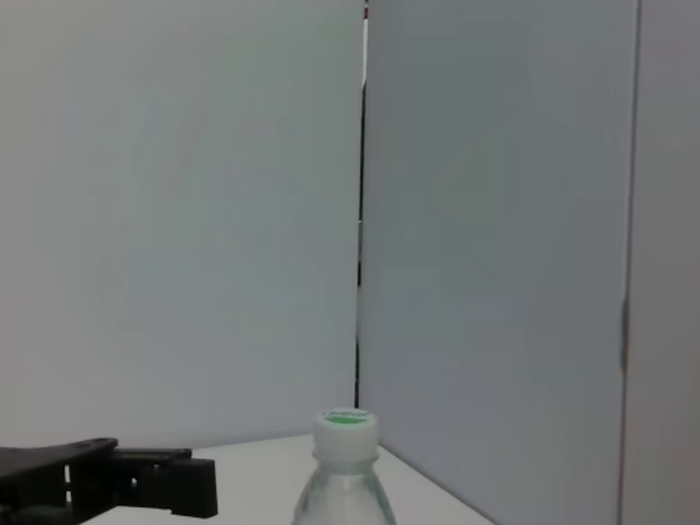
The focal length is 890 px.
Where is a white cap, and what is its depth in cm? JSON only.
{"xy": [344, 433], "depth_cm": 43.1}
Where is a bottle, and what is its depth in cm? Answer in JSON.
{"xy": [344, 494], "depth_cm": 43.5}
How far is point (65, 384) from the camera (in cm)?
85.1
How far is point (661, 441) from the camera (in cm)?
58.2
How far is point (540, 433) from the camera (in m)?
0.691
